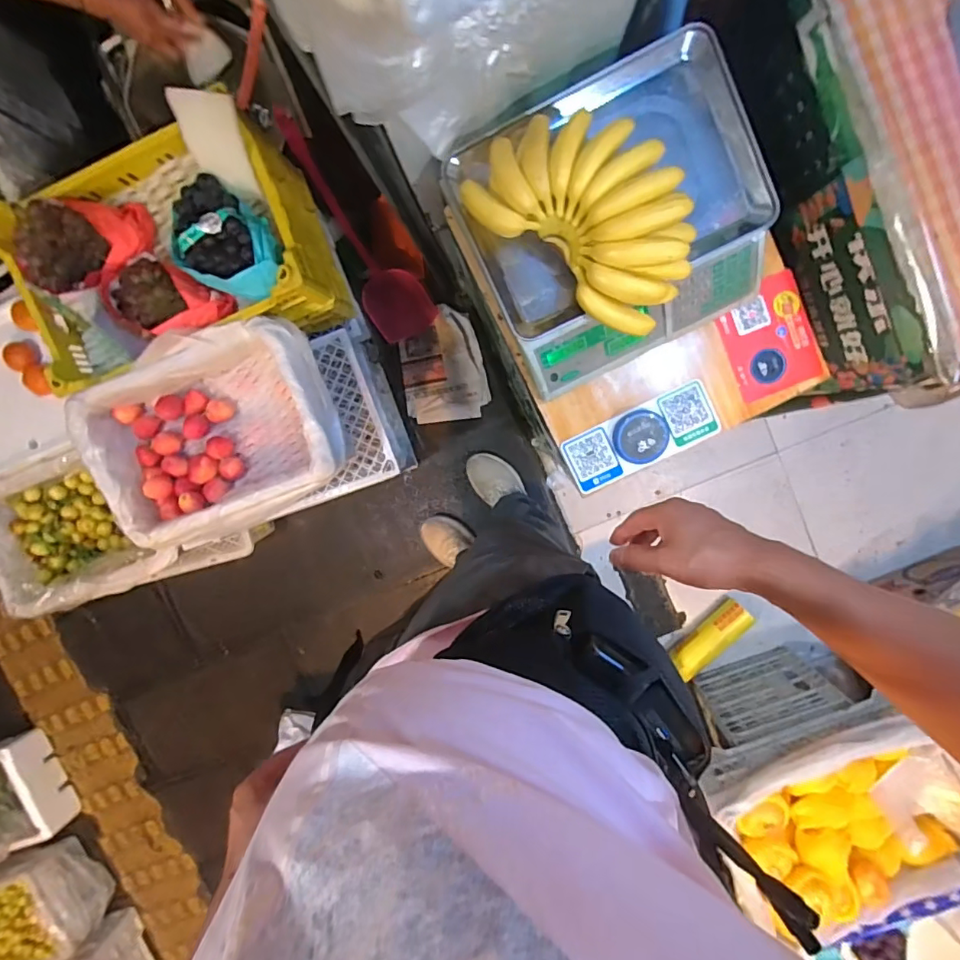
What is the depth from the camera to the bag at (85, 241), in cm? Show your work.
Opposite edges: (12, 246), (154, 246)
Actual span across the line of sight ≈ 21.8 cm
Span in the image = 154 − 12 = 142 px
Focal length ≈ 520 px
Depth = focal length × actual span / span in the image = 520 × 21.8 / 142 = 79.8 cm
